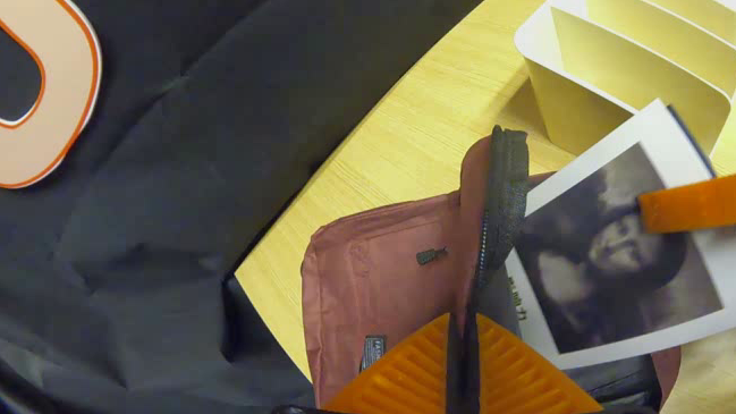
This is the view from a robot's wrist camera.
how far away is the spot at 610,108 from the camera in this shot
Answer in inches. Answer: 10.6 in
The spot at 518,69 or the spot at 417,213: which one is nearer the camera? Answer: the spot at 417,213
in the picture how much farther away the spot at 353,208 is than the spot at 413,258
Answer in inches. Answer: 7.4 in
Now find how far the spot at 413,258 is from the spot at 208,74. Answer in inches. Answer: 13.2 in
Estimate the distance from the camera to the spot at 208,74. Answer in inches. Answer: 14.5 in
